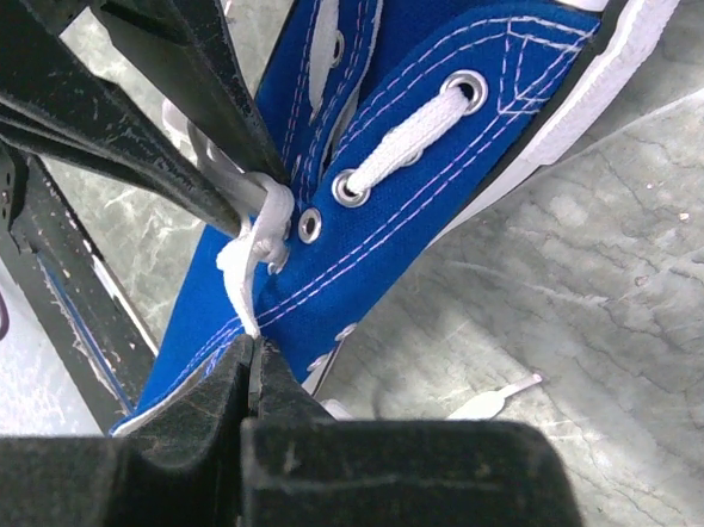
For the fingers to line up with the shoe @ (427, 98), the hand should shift 3.9 cm to the right.
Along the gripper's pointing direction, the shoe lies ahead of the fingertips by 2.3 cm.
